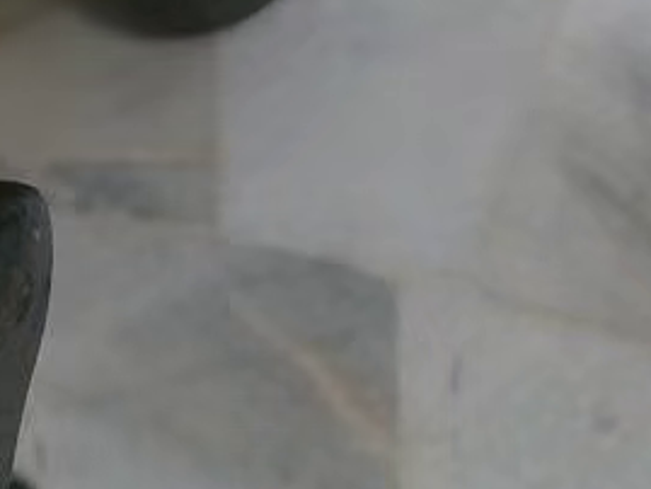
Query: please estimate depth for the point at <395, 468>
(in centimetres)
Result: ~66.6cm
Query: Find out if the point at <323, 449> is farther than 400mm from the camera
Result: Yes
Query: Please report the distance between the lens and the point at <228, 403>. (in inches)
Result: ~26.7in
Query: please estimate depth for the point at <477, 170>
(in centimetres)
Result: ~69.6cm
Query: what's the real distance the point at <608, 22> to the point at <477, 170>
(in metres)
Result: ~0.145m
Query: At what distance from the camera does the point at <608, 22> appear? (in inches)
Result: ~28.0in
